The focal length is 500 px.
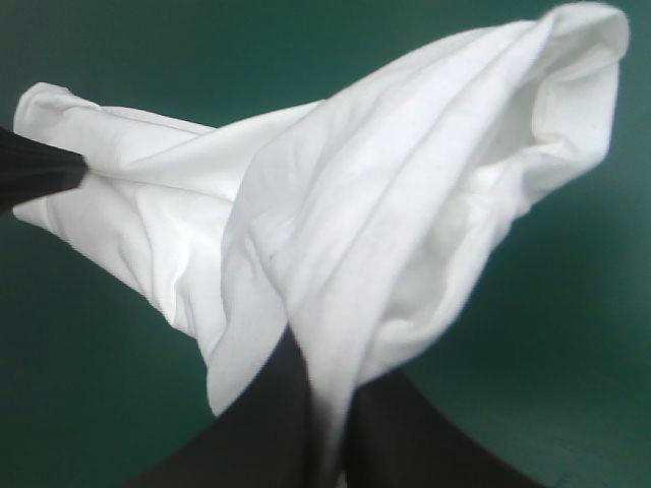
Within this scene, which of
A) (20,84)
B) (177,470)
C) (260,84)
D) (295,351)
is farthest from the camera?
(20,84)

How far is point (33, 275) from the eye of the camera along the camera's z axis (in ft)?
1.491

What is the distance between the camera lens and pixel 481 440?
0.784 ft

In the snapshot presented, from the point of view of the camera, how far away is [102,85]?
17.60 inches

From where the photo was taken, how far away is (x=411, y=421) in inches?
3.00

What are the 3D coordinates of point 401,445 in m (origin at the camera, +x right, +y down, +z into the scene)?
(0.011, 0.031, 0.069)

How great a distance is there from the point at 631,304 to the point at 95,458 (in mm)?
369

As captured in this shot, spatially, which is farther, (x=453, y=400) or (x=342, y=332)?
(x=453, y=400)

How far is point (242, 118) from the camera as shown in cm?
35.1

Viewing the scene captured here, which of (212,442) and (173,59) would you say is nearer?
(212,442)

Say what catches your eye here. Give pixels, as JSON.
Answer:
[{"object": "T-shirt", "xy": [407, 203]}]

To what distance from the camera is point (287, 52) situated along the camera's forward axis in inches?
13.32

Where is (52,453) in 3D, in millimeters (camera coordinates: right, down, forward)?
(-217, 186, 404)

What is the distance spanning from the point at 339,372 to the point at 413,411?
13 mm

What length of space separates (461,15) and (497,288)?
14.8 centimetres

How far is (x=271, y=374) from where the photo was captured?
9.0 centimetres

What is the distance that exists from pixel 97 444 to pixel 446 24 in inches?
14.81

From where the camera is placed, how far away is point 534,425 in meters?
0.228
